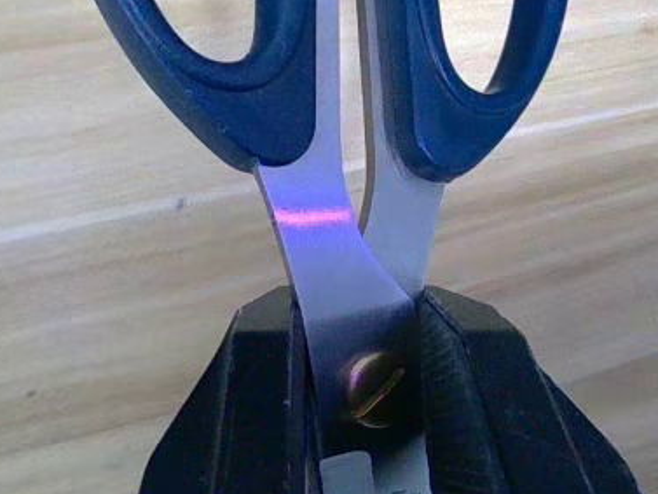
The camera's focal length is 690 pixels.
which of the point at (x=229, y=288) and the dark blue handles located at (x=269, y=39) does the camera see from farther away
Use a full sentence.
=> Of the point at (x=229, y=288) and the dark blue handles located at (x=269, y=39), the one with the larger depth is the point at (x=229, y=288).
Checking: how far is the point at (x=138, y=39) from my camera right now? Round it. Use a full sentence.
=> The distance from the camera to the point at (x=138, y=39) is 8 cm.
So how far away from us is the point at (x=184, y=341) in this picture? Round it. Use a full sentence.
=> In this image, the depth of the point at (x=184, y=341) is roughly 18 cm.
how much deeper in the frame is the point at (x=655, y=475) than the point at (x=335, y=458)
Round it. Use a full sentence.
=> Along the optical axis, the point at (x=655, y=475) is offset behind the point at (x=335, y=458) by 10 cm.
